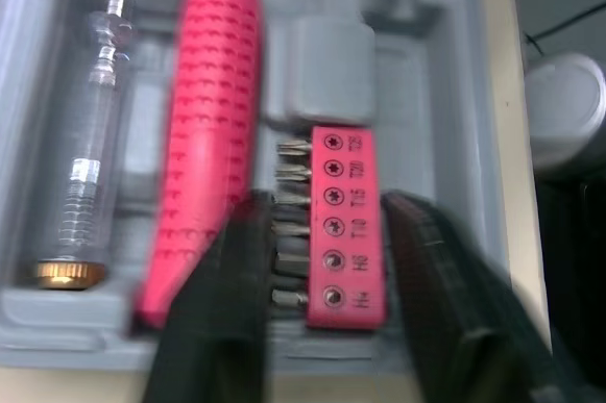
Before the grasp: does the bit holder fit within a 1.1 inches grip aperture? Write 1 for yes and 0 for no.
1

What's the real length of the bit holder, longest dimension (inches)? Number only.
1.9

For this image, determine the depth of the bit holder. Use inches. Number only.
3.6

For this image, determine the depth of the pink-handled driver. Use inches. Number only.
3.7

